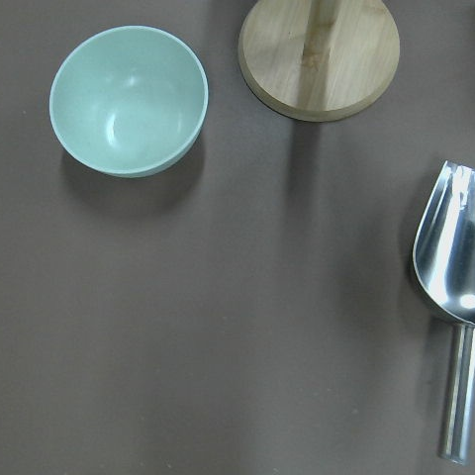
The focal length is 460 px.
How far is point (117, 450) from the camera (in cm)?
37.3
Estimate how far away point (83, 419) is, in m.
0.38
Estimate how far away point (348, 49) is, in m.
0.42
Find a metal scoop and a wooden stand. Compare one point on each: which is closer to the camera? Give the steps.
Metal scoop: at (471, 257), depth ~ 36.3 cm
Wooden stand: at (319, 49), depth ~ 42.3 cm
Compare the depths: 36.3 < 42.3
Answer: metal scoop
